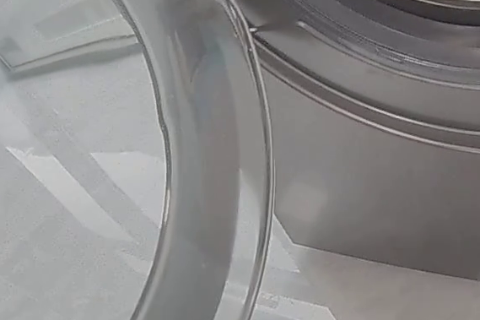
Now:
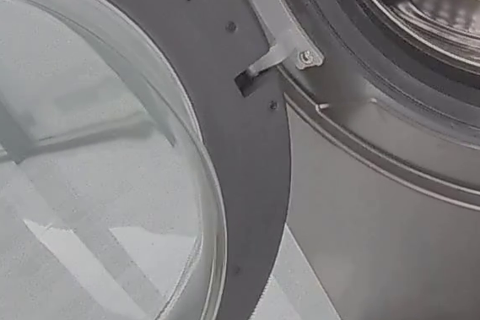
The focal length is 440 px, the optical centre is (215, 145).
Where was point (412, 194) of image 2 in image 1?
[350, 122]
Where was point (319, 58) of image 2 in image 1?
out of view
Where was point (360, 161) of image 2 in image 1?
[296, 88]
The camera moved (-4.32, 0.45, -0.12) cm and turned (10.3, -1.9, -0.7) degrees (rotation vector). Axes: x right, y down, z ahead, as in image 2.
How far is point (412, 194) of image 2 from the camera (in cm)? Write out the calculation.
Match in image 1: (350, 122)
Lens distortion: too large to triangulate
Depth by eye ≈ 35.6 cm
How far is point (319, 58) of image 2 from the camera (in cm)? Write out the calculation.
Match in image 1: out of view, so can't triangulate
Depth by eye ≈ 31.8 cm
